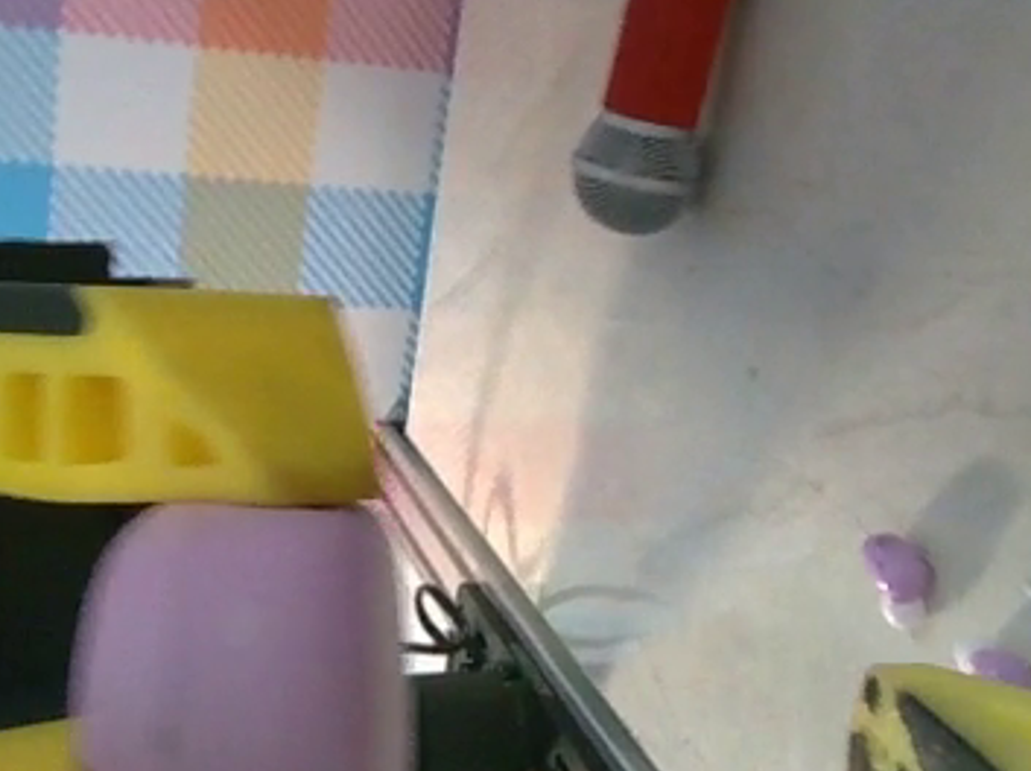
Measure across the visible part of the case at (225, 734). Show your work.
Real size: about 3.1 cm
Edge pixels: (74, 734), (416, 734)
Size in the image = 416 - 74 = 342 px
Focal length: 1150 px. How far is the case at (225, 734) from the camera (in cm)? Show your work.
Distance from the camera = focal length * real size / size in the image = 1150 * 3.1 / 342 = 10.4 cm
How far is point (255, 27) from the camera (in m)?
0.772
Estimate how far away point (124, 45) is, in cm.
75.3
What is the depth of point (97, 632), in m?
0.103
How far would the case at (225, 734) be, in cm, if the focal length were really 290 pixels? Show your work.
Distance from the camera = focal length * real size / size in the image = 290 * 3.1 / 342 = 2.6 cm
